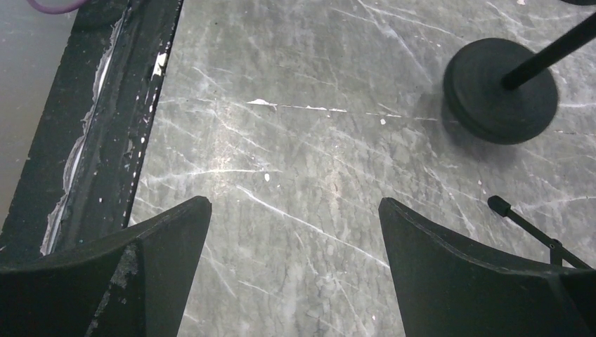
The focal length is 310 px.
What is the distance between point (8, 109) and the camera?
33.2 cm

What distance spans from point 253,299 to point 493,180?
0.278 metres

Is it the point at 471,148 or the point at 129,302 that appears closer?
the point at 129,302

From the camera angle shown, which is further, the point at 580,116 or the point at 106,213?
the point at 580,116

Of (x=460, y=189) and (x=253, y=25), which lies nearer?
(x=460, y=189)

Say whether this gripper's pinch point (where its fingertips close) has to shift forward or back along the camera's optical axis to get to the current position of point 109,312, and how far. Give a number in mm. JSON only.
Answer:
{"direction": "back", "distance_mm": 73}

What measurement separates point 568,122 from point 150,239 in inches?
17.32

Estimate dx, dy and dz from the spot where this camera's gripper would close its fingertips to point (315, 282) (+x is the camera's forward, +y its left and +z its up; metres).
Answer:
(0.145, -0.017, -0.093)

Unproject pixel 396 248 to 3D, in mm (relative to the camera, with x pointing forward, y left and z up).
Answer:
(124, -38, -33)

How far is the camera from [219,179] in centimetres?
32.0

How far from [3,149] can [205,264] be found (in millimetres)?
250

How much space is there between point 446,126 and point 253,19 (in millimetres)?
265

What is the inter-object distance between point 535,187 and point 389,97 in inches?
7.26

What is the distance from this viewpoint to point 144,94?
0.344 metres

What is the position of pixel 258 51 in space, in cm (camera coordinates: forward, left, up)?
(36.4, 5.3, 13.8)

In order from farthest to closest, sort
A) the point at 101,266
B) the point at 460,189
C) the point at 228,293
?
the point at 460,189
the point at 228,293
the point at 101,266

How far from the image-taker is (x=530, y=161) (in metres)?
0.333

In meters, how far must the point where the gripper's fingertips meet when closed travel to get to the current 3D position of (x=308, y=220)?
0.166

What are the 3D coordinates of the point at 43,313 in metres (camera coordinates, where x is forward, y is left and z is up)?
(0.058, 0.050, -0.028)

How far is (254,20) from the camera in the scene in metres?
0.376

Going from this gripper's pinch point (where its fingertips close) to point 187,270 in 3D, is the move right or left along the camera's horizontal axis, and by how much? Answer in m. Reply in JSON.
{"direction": "left", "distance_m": 0.042}

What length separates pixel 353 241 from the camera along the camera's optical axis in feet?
1.004

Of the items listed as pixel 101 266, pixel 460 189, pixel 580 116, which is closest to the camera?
pixel 101 266

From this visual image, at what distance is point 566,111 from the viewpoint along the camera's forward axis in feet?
1.151

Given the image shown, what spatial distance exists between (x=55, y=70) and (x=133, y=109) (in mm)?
105

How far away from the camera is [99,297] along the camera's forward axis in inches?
2.82

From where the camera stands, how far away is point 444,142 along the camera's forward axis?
337 mm
